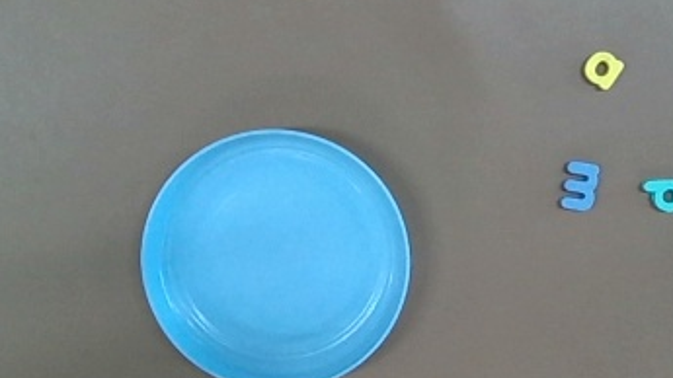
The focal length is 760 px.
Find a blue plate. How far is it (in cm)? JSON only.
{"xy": [274, 260], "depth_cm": 57.5}
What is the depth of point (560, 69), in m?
0.567
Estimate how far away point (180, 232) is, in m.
0.567
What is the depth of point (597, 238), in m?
0.581
